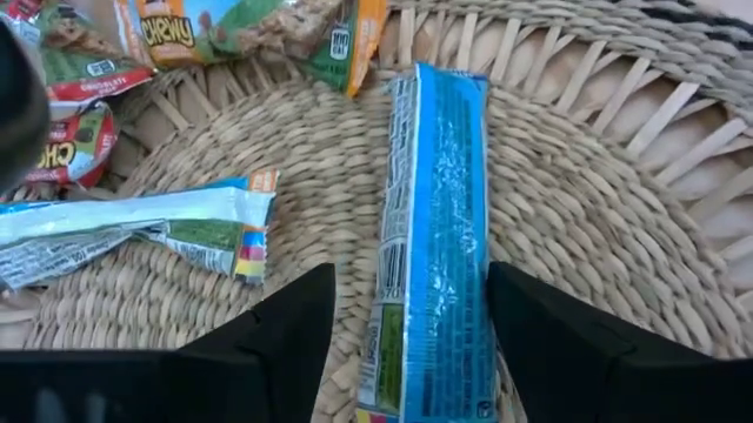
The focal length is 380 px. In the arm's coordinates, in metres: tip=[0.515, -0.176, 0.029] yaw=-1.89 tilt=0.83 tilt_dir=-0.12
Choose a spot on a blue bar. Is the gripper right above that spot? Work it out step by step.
Blue bar: pixel (433, 235)
Where the gripper would land: (414, 281)
Error right in the picture ~ 0.006 m
Error up in the picture ~ 0.011 m
Picture right, in the arm's axes = (cos(yaw), sin(yaw)) = (cos(-1.89), sin(-1.89)) = (-0.314, -0.949)
Picture up, in the arm's axes = (-sin(yaw), cos(yaw)) = (0.949, -0.314)
Move = error right * picture right + error up * picture up = 0.006 * (-0.314, -0.949) + 0.011 * (0.949, -0.314) = (0.009, -0.009) m
Target = tip + move = (0.515, -0.176) + (0.009, -0.009) = (0.524, -0.185) m
Distance to move = sqrt(0.009**2 + (-0.009)**2) = 0.013 m
Lined up (within 0.02 m)? 0.013 < 0.02, so yes
